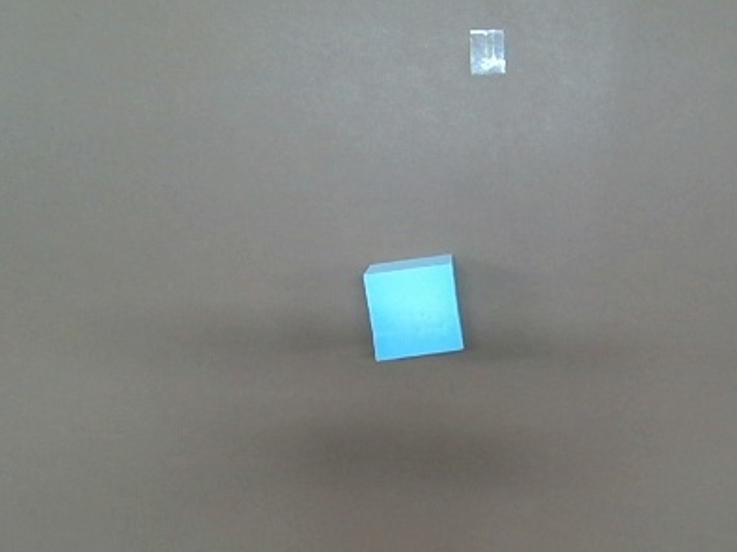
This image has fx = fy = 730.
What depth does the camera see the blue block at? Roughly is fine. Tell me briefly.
The blue block is at a depth of 0.49 meters.
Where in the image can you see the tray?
I can't find the tray in this picture.
